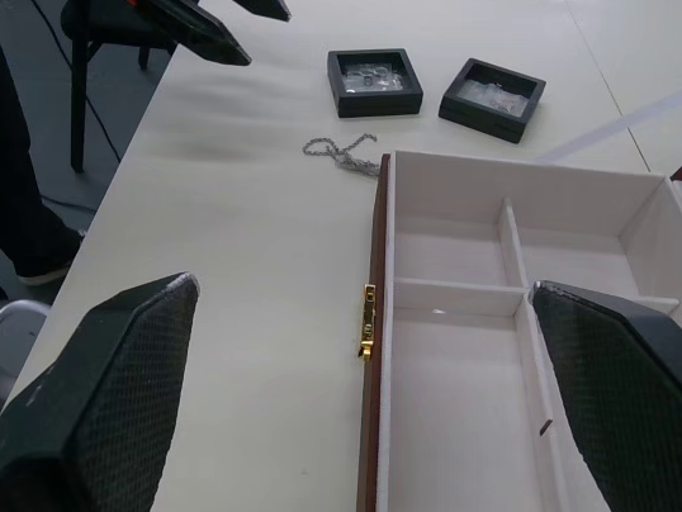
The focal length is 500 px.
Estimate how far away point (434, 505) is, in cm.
22.2
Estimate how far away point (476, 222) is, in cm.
32.6
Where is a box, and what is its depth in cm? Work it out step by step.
Location: (522, 90)
Edge pixels: (451, 85), (532, 113)
Size in the image = √((532 - 451)² + (113 - 85)²) = 86 px
True size ≈ 6.8 cm
Distance = focal length × true size / size in the image = 500 × 6.8 / 86 = 39.5 cm
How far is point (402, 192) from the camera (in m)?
0.31
